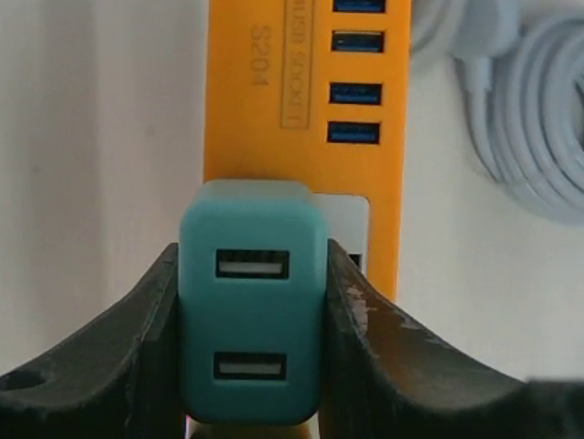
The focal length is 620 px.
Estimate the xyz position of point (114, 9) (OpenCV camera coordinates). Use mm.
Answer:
(-65, -77, 222)

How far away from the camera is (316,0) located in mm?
145

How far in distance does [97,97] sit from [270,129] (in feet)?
0.331

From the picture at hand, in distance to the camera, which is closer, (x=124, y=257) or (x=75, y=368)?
(x=75, y=368)

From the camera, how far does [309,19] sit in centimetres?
14.5

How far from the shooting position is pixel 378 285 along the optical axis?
15.4 cm

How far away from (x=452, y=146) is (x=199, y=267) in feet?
0.731

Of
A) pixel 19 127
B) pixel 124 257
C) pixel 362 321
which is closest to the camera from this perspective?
pixel 362 321

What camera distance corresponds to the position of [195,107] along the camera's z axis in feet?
0.786

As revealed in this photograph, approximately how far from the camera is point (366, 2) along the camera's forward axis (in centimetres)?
14.5

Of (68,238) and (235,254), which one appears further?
(68,238)

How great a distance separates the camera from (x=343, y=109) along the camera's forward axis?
0.486 ft

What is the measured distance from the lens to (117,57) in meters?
0.224

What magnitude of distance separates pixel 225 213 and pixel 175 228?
13.8 centimetres

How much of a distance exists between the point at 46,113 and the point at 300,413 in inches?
7.80

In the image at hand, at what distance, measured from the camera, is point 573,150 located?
0.287 meters

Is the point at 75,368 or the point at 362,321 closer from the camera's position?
the point at 75,368

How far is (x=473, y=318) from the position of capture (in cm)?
31.6

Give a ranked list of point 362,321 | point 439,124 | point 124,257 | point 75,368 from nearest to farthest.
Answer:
point 75,368, point 362,321, point 124,257, point 439,124

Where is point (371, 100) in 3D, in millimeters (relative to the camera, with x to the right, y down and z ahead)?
(19, -29, 149)

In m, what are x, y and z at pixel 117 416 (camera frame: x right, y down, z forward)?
(-0.009, 0.010, 0.034)

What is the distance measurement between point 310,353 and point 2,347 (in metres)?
0.165

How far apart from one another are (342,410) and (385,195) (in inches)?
4.70
